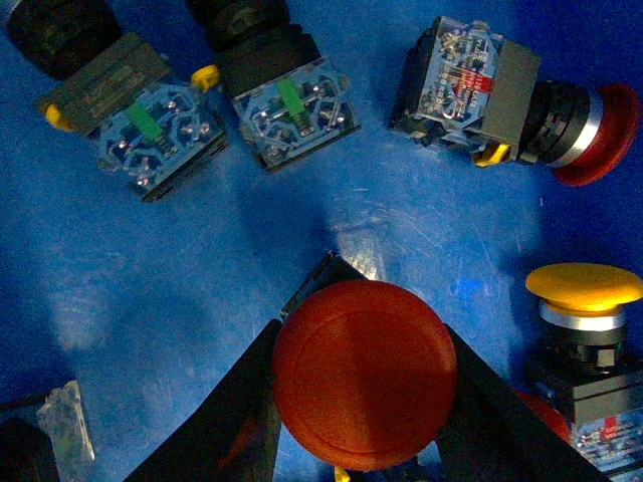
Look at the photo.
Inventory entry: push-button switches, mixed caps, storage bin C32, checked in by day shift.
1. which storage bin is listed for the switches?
Bin C32
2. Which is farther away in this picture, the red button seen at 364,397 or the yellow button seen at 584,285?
The yellow button.
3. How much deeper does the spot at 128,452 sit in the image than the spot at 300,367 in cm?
7.4 cm.
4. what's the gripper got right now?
It appears to have a push button with a round red cap between its fingers.
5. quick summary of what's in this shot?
A close-up of a blue surface with several push-button switches scattered on it, with red and yellow caps visible, and a red one between dark gripper fingers.
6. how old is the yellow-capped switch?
Can't tell from the photo.
